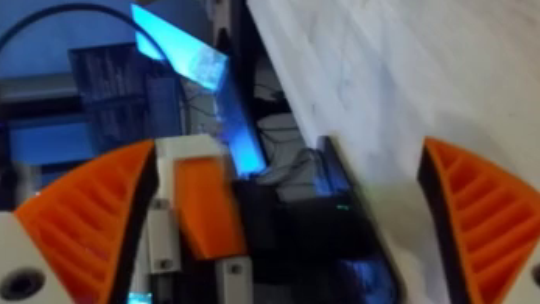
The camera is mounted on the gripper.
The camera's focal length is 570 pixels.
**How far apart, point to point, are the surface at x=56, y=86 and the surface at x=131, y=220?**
Approximately 4555 millimeters.

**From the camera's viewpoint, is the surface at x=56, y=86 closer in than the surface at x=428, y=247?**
Nope.

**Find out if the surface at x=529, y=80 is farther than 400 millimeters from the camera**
Nope.

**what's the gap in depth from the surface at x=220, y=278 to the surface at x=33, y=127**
Approximately 3903 millimeters.

